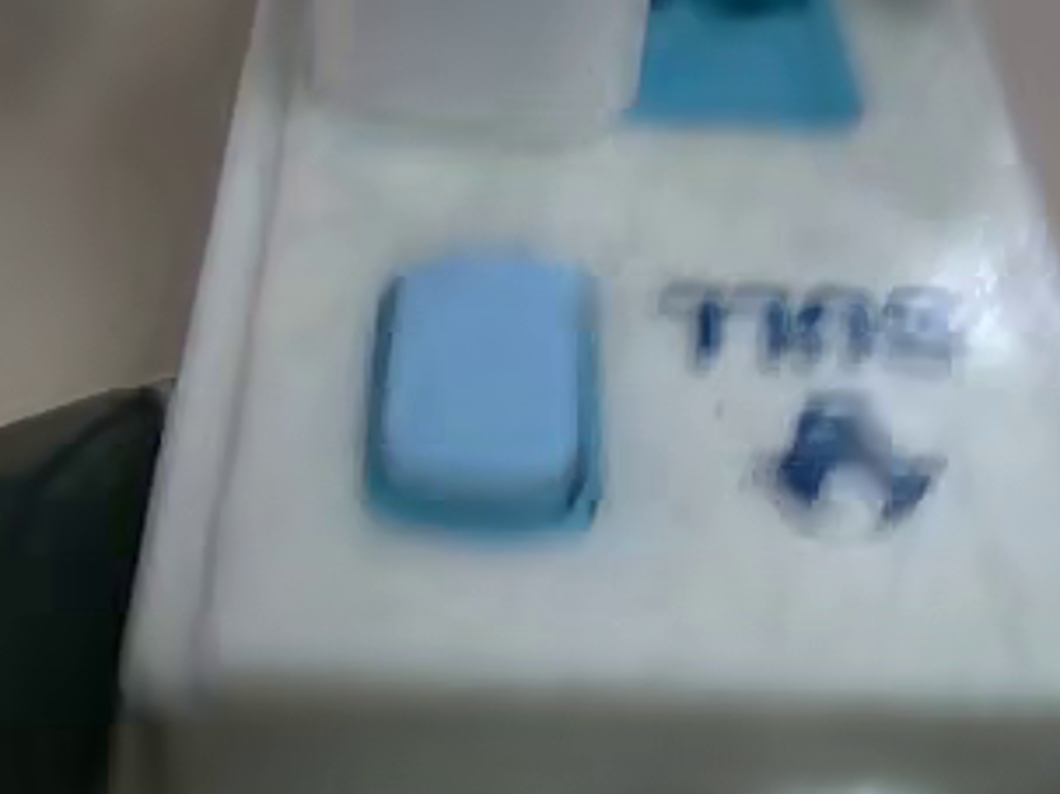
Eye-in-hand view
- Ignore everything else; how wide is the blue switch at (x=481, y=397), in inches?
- 0.5 in
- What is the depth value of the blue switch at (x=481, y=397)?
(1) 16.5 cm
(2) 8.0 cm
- (2)
